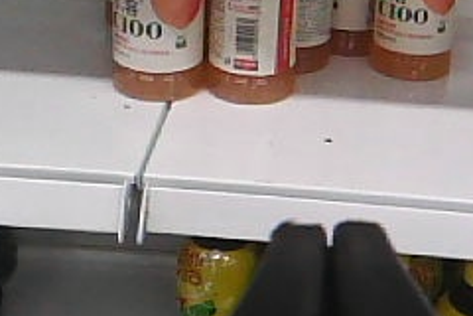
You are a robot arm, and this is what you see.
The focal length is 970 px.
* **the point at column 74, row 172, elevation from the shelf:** 0 mm
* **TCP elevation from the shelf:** 232 mm
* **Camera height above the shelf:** 306 mm
